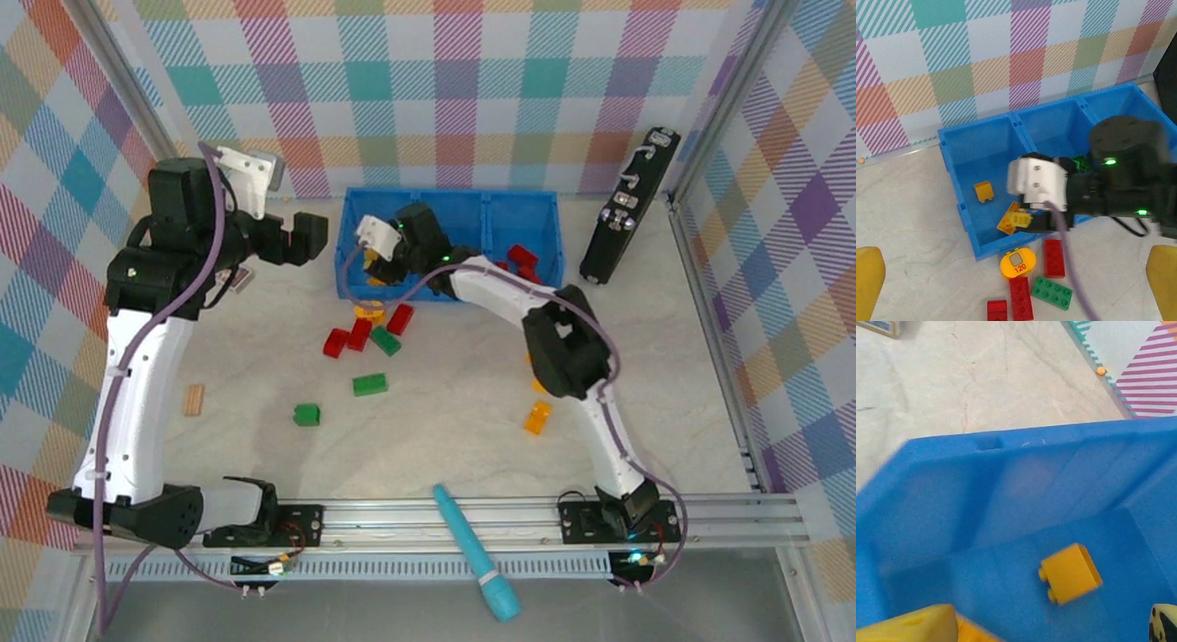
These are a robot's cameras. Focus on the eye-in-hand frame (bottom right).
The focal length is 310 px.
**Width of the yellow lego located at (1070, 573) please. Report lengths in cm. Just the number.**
3.3

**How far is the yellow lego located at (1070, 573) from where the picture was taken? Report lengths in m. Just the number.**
0.211

